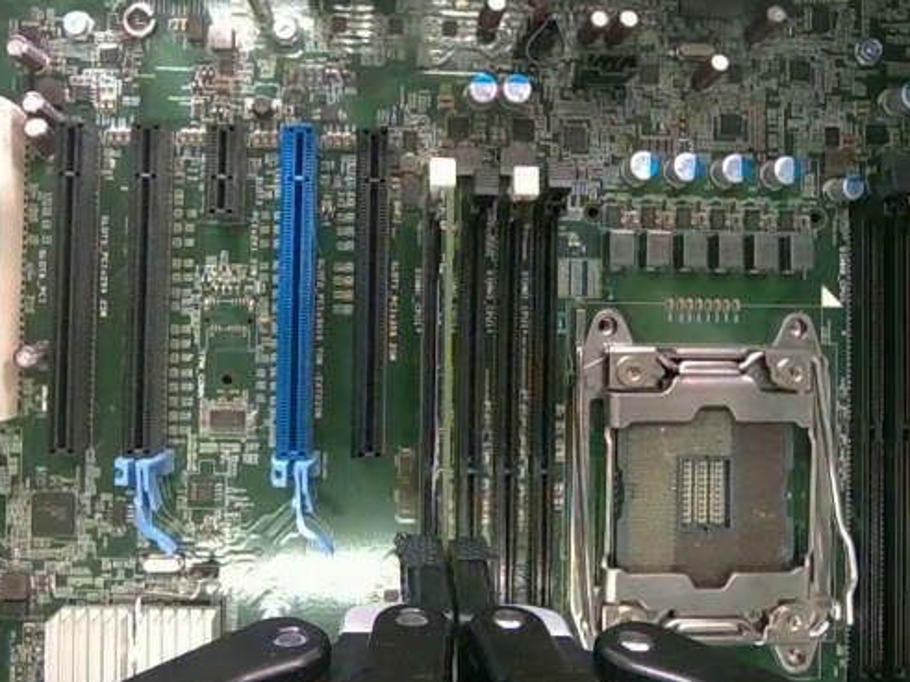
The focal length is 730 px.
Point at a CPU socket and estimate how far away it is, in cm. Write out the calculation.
Location: (708, 519)
Endpoints: (569, 488), (839, 493)
Span in the image = √((839 - 569)² + (493 - 488)²) = 270 px
Physical span ≈ 7.8 cm
Distance from the camera = focal length · physical span / span in the image = 730 · 7.8 / 270 = 21.1 cm
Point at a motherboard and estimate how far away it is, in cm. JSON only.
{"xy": [440, 262], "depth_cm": 20.7}
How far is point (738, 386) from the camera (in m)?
0.205
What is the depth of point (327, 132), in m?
0.209
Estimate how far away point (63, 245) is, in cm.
19.9
